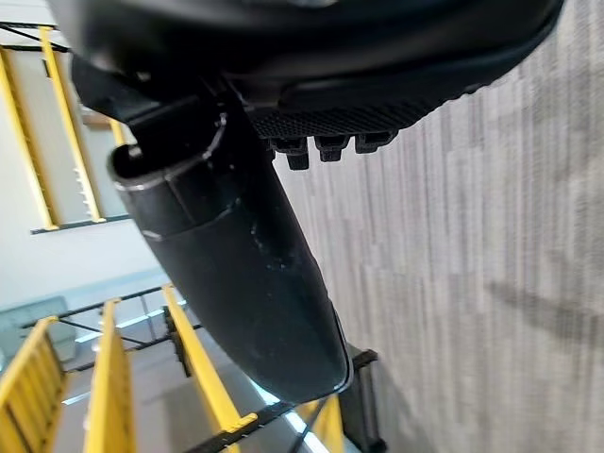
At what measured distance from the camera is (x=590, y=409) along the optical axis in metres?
0.542

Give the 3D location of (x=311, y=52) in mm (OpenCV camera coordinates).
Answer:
(2, -30, 48)

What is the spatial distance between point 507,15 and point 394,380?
1138mm

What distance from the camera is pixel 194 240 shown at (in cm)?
5.9

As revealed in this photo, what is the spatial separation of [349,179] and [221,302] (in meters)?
0.967

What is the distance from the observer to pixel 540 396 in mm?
619

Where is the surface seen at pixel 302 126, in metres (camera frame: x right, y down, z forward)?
(0.000, -0.028, 0.074)

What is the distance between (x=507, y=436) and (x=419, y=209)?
606 millimetres

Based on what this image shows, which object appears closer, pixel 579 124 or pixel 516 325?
pixel 579 124

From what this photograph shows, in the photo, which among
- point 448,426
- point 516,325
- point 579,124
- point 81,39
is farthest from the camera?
point 448,426

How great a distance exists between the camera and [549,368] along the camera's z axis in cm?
59.0

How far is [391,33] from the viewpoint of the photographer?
1.77 inches

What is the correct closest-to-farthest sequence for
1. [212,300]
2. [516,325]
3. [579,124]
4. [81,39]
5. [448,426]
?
[81,39] → [212,300] → [579,124] → [516,325] → [448,426]

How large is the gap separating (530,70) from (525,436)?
2.602 ft

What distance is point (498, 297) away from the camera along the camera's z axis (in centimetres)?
64.9

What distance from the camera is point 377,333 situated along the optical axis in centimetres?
103.6

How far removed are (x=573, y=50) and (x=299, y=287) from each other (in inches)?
25.99

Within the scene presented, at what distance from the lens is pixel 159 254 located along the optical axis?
62 mm

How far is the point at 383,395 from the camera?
1071mm

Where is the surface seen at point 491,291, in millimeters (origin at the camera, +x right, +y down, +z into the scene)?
(438, 131, 660)

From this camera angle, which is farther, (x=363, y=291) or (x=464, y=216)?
(x=363, y=291)

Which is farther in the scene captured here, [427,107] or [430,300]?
[430,300]

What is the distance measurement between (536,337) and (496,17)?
30.21 inches
